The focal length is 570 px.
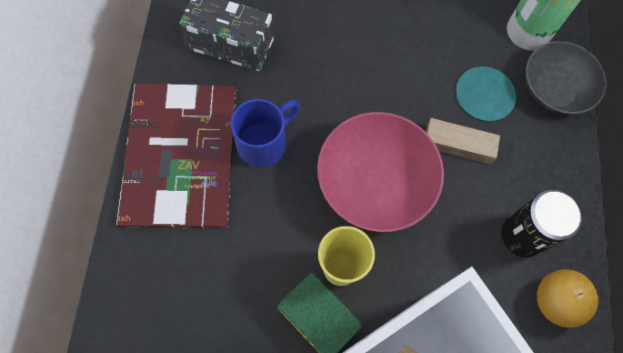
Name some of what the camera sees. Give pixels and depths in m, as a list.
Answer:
- bowl [380,172]: 0.846 m
- coaster [486,94]: 0.894 m

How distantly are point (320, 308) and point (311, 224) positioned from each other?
129 millimetres

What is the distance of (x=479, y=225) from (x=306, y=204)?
25.6 centimetres

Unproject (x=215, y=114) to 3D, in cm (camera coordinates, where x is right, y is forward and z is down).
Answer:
(-14.5, 86.6, -9.4)

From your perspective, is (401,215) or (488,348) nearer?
(488,348)

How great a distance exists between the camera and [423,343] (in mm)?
767

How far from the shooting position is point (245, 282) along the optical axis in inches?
31.23

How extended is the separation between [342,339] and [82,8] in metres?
0.659

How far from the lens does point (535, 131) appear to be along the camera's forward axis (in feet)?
2.883

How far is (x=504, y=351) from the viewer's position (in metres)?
0.599

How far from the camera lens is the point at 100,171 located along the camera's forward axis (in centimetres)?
108.1

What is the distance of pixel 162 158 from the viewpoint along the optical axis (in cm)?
84.1

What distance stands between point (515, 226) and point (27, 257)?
27.28 inches

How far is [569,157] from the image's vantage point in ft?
2.838

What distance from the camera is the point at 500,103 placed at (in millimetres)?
889

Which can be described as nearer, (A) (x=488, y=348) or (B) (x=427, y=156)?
(A) (x=488, y=348)

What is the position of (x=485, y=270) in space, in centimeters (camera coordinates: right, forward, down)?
(24.9, 80.5, 13.5)
